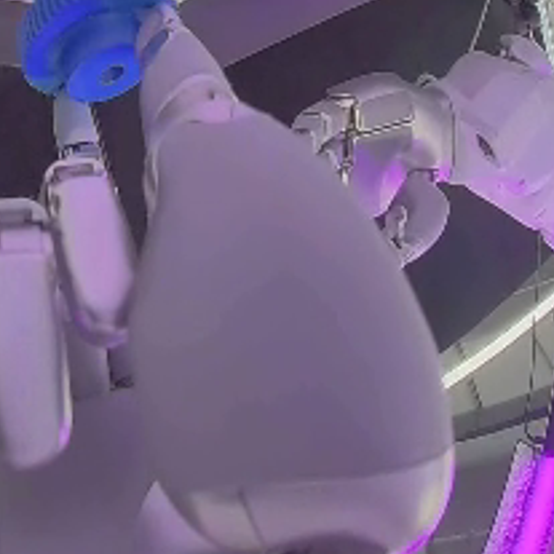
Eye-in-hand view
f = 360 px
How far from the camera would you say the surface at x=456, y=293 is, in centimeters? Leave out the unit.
141.7
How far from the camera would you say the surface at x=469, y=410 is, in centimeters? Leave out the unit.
308.4
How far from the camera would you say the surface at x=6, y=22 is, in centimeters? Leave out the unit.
16.1
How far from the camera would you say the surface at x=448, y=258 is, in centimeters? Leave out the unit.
135.7
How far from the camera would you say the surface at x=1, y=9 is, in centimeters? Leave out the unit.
14.4
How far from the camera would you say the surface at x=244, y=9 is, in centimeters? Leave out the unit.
36.0
